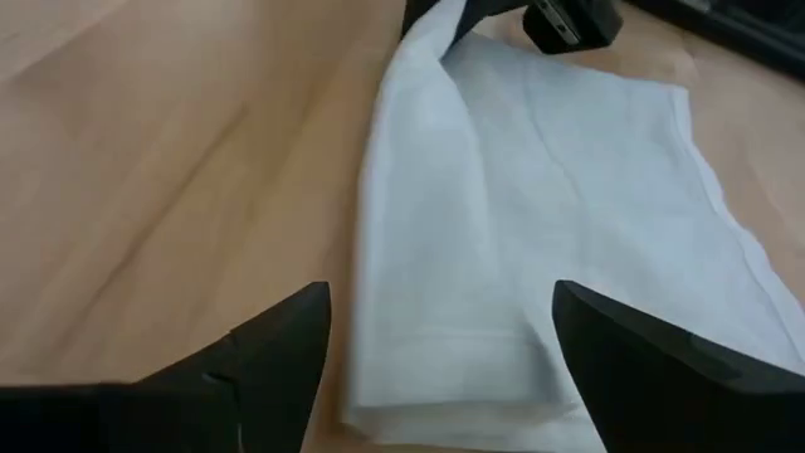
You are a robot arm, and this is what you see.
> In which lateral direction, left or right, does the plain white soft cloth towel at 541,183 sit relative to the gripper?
Right
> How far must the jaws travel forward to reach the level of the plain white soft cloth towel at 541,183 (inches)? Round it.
4 inches
